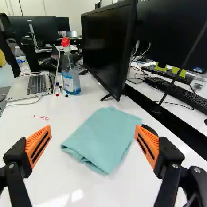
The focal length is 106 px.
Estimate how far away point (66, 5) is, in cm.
344.1
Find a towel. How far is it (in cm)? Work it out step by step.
Location: (104, 136)
Edges: (82, 123), (127, 150)
Size in pixels = √((127 − 82)² + (150 − 123)²) = 52 px
Actual size ≈ 17.5 cm
Distance = focal length × actual size ÷ size in pixels = 106 × 17.5 ÷ 52 = 35.7 cm
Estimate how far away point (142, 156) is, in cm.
30.8
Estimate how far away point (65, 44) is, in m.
0.448
